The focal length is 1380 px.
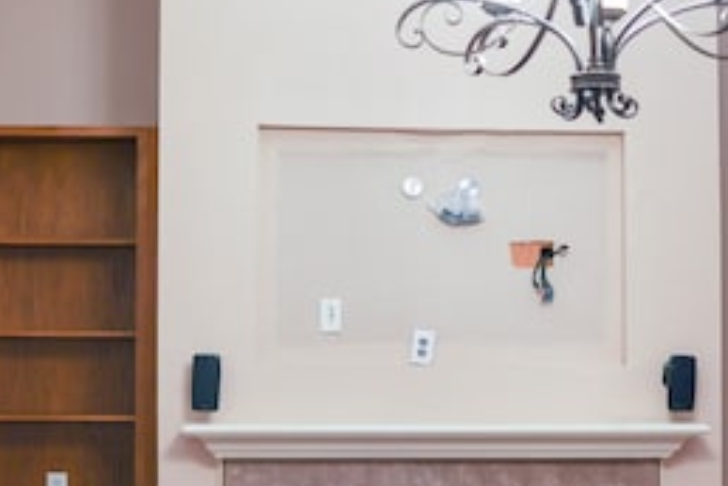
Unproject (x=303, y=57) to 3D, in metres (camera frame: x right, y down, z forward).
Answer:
(-0.21, -0.63, 4.71)

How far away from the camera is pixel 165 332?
15.2 feet

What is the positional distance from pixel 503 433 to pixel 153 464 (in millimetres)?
1390

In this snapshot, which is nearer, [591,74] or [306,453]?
[591,74]

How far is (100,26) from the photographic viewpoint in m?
5.36

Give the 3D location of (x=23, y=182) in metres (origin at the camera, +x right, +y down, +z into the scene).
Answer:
(-1.32, -0.23, 5.31)

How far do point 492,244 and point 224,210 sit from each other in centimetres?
93

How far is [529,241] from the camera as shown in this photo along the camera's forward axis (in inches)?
187

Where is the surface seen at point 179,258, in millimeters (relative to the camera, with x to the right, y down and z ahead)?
(-623, 53, 4622)

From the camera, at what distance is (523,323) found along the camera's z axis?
15.5ft

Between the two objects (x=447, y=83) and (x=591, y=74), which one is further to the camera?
(x=447, y=83)

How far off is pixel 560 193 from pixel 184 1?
144 cm

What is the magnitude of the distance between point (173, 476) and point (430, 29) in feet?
5.75

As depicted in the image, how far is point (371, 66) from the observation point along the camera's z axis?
15.5 feet

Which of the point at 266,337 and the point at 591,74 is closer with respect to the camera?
the point at 591,74

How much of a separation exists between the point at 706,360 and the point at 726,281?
0.79 m

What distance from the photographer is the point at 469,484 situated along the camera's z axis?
183 inches

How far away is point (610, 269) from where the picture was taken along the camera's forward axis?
15.6 ft

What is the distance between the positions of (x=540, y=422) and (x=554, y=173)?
0.85 m

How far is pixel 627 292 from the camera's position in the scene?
187 inches

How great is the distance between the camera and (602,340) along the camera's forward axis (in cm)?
474
